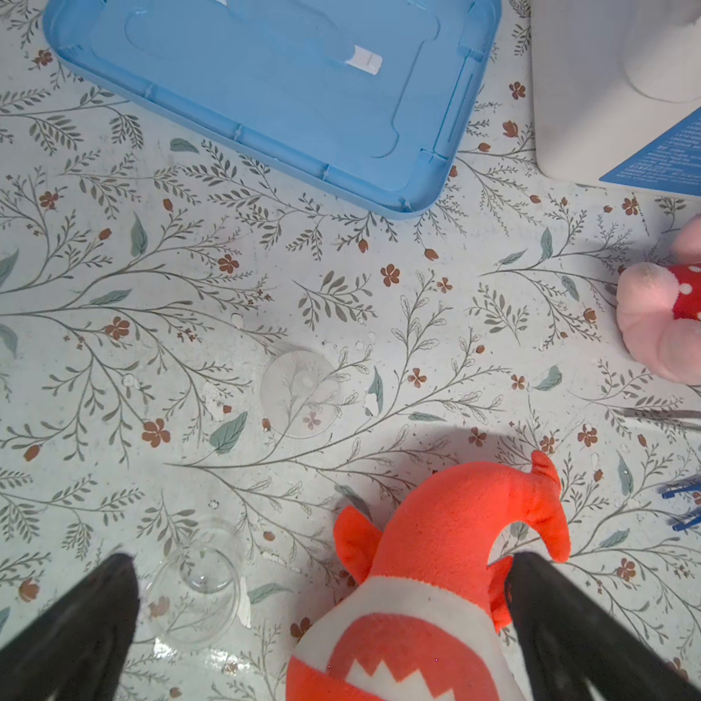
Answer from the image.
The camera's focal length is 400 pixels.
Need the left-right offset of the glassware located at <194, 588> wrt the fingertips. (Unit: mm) left: 87 mm
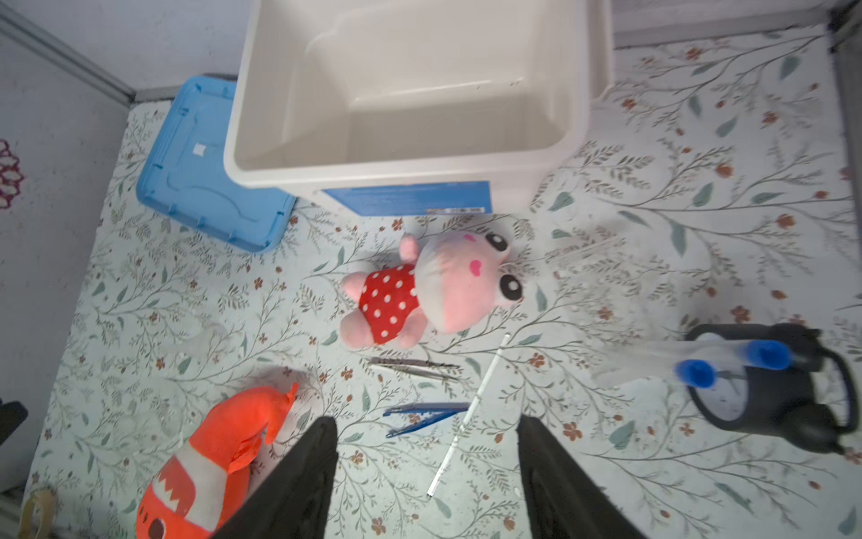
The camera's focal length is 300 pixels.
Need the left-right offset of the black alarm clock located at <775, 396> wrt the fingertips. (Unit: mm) right: 267 mm
